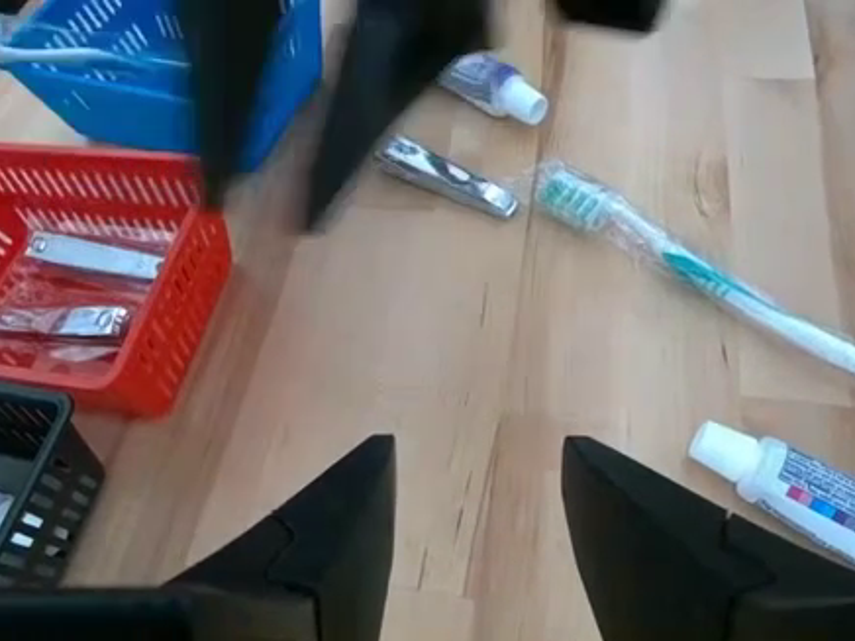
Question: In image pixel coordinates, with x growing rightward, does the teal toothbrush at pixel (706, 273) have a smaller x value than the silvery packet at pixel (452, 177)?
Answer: no

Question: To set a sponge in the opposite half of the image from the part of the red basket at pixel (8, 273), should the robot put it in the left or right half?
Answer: right

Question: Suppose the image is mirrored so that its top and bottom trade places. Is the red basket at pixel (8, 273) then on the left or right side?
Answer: left

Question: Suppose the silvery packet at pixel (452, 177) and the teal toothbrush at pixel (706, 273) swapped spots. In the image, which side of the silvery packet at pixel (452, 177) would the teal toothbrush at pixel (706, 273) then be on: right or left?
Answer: left

